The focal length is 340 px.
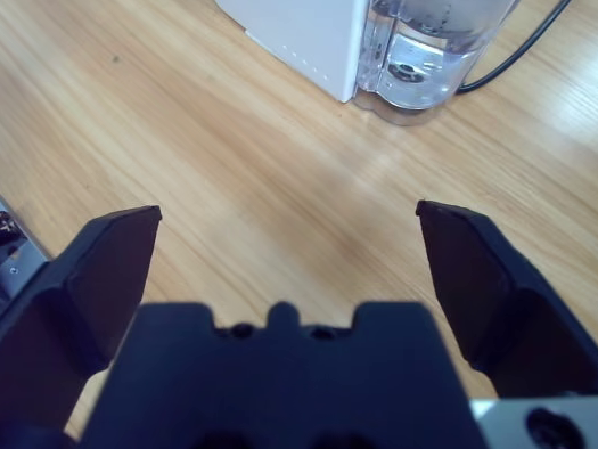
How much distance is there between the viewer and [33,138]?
31.0cm

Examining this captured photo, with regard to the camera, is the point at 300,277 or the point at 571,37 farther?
the point at 571,37

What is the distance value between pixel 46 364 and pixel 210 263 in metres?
0.203

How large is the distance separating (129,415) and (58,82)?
0.391 metres

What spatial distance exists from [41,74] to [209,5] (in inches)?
7.17

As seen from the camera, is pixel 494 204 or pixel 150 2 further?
pixel 150 2

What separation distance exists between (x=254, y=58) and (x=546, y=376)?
32.3 cm

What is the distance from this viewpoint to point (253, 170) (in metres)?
0.289

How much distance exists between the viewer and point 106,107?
31.4 centimetres

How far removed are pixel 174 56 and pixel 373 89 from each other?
7.65 inches

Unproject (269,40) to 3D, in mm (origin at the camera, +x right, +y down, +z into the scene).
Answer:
(-27, -165, 302)

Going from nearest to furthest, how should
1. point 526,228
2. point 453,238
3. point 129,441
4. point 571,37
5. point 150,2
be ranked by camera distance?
point 129,441 → point 453,238 → point 526,228 → point 571,37 → point 150,2

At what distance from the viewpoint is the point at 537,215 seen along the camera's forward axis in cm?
26.6

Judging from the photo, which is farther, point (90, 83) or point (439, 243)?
point (90, 83)

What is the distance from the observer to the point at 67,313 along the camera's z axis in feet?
0.240

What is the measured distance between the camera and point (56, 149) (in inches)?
12.03

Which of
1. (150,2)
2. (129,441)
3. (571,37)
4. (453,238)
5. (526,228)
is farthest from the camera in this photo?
(150,2)

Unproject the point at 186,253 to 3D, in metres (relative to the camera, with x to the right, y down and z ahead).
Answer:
(-0.093, 0.024, 0.275)

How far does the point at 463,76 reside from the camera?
24.6 cm

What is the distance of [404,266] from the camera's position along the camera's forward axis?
0.263 metres

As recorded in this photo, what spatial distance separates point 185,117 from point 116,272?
0.810 feet

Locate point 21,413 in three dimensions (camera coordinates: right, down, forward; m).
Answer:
(-0.054, 0.037, 0.062)

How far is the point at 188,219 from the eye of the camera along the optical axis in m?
0.282
